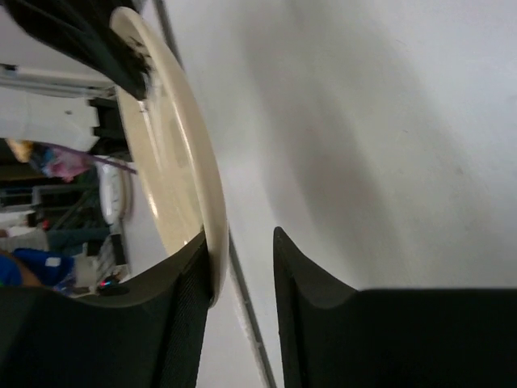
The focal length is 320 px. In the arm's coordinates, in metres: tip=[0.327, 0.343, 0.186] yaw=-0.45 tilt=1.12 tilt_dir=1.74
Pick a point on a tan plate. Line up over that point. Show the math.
Tan plate: pixel (167, 137)
Where the gripper would land: (410, 211)
Gap right in the image ≈ -0.069 m
Gap up in the image ≈ 0.051 m
Image right, in the arm's axes = (cos(yaw), sin(yaw)) = (cos(-0.45), sin(-0.45)) = (0.900, -0.435)
Image up, in the arm's axes = (-sin(yaw), cos(yaw)) = (0.435, 0.900)
Move = gap right * image right + gap up * image up = -0.069 * (0.900, -0.435) + 0.051 * (0.435, 0.900) = (-0.040, 0.076) m
New position = tip + move = (0.327, 0.343) + (-0.040, 0.076) = (0.287, 0.419) m
Distance to move = sqrt((-0.040)^2 + 0.076^2) = 0.086 m
Lined up already (within 0.02 m)? 0.086 >= 0.02, so no
